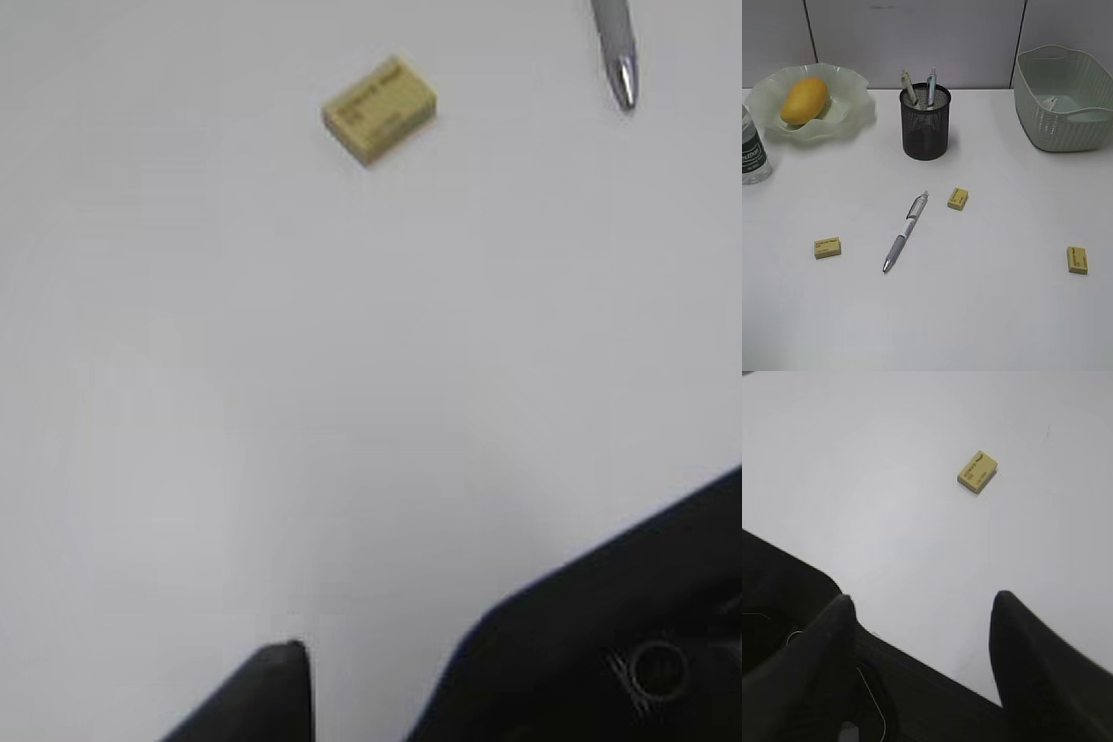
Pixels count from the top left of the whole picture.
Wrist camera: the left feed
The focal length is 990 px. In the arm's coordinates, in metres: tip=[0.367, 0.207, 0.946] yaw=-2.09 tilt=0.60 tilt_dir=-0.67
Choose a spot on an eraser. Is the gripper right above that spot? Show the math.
Eraser: at (383, 106)
Where the gripper would land: (427, 691)
Offset right in the picture ≈ -0.018 m
Offset up in the picture ≈ 0.185 m
Picture right, in the arm's axes = (cos(yaw), sin(yaw)) = (cos(-2.09), sin(-2.09)) = (-0.496, -0.868)
Picture up, in the arm's axes = (-sin(yaw), cos(yaw)) = (0.868, -0.496)
Move = offset right × picture right + offset up × picture up = -0.018 × (-0.496, -0.868) + 0.185 × (0.868, -0.496) = (0.170, -0.076) m
Goal = tip + move = (0.367, 0.207) + (0.170, -0.076) = (0.537, 0.131) m
Distance to move = √(0.170² + (-0.076)²) = 0.186 m
Lined up (within 0.02 m)? 0.186 ≥ 0.02, so no
